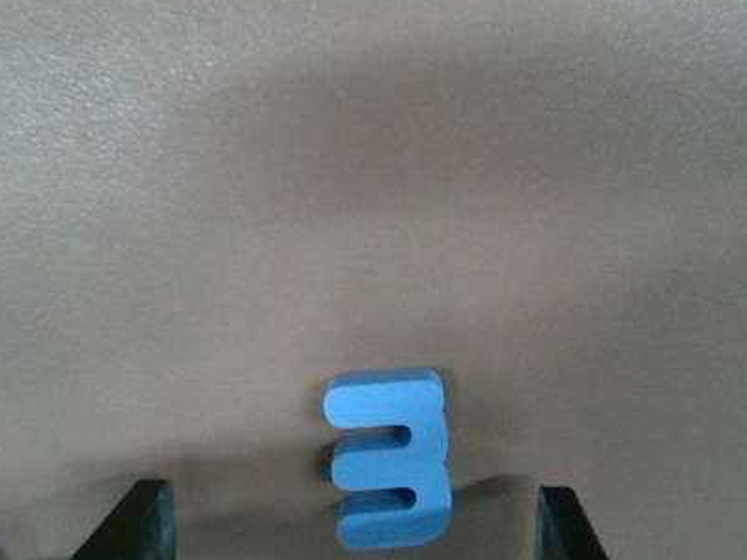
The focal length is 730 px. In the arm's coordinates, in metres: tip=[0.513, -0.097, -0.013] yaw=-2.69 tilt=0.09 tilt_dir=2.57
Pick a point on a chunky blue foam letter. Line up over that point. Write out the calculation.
Chunky blue foam letter: at (404, 508)
Spot straight below the gripper: (354, 529)
Offset right in the picture ≈ 0.011 m
Offset up in the picture ≈ 0.012 m
Picture right, in the arm's axes = (cos(yaw), sin(yaw)) = (cos(-2.69), sin(-2.69)) = (-0.900, -0.436)
Picture up, in the arm's axes = (-sin(yaw), cos(yaw)) = (0.436, -0.900)
Move = offset right × picture right + offset up × picture up = 0.011 × (-0.900, -0.436) + 0.012 × (0.436, -0.900) = (-0.005, -0.016) m
Target = tip + move = (0.513, -0.097) + (-0.005, -0.016) = (0.508, -0.113) m
Distance to move = √((-0.005)² + (-0.016)²) = 0.017 m
Lined up before moving (within 0.02 m)? 0.017 < 0.02, so yes
